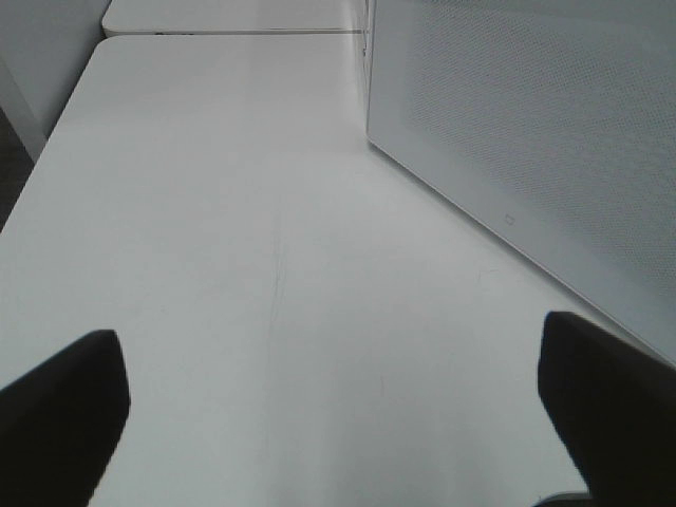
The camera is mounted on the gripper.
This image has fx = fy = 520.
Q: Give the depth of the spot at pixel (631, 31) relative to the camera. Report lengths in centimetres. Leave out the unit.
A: 29.8
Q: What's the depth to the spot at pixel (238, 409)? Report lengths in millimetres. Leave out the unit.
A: 374
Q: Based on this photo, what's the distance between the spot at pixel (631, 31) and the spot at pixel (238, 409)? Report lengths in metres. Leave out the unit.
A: 0.346
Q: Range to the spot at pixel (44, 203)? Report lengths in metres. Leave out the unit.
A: 0.521
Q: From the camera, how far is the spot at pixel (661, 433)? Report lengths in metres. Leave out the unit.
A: 0.081
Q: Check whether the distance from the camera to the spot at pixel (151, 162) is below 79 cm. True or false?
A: true
